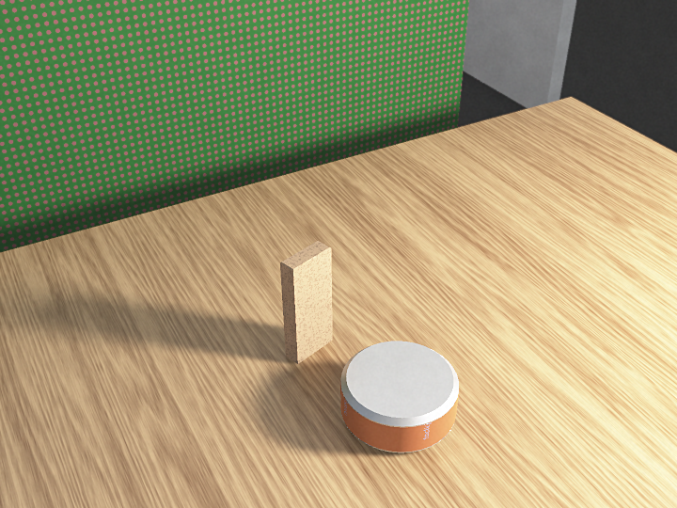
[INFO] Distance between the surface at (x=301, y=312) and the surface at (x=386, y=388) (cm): 9.1
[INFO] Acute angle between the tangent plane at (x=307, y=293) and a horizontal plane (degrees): 90
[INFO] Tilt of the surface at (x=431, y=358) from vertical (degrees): 90
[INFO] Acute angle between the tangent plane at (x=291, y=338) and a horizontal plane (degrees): 90
